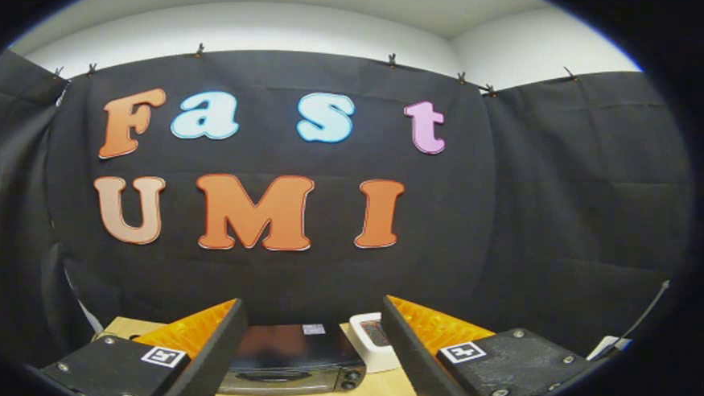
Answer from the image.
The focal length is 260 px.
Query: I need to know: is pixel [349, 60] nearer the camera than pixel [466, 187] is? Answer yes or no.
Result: Yes.
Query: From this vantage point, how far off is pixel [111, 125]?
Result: 55.2 centimetres.
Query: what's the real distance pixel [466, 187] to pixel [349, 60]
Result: 62.7 centimetres.
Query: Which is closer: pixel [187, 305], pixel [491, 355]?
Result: Pixel [491, 355].
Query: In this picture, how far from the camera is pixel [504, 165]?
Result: 86.9 centimetres.
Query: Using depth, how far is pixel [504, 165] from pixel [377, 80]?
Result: 57.1 centimetres.
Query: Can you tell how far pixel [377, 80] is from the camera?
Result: 76.2 centimetres.
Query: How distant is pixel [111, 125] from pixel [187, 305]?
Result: 75.5 centimetres.
